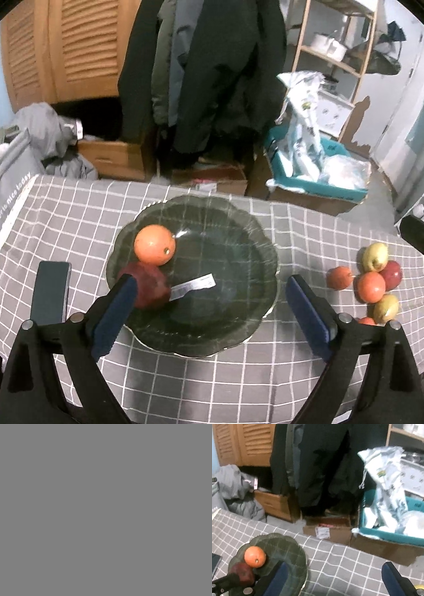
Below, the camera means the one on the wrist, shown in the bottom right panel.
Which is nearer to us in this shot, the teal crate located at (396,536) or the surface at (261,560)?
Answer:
The surface at (261,560)
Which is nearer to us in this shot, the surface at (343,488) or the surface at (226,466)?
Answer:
The surface at (343,488)
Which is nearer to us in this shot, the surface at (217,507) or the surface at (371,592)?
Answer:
The surface at (371,592)
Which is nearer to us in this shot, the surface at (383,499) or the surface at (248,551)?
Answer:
The surface at (248,551)
